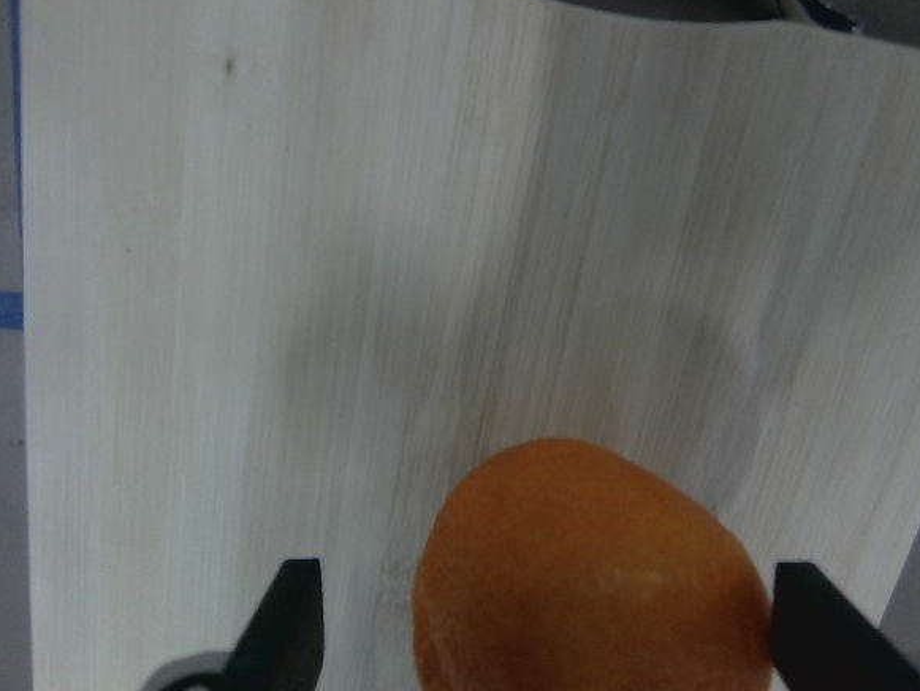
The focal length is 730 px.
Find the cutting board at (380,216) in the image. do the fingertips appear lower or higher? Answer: lower
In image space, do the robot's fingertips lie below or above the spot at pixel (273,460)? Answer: below
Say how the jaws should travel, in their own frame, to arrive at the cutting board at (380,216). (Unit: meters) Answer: 0.036 left, 0.078 up, 0.020 forward
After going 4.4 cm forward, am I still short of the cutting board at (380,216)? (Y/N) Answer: N
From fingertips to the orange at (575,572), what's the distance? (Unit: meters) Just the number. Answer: 0.022
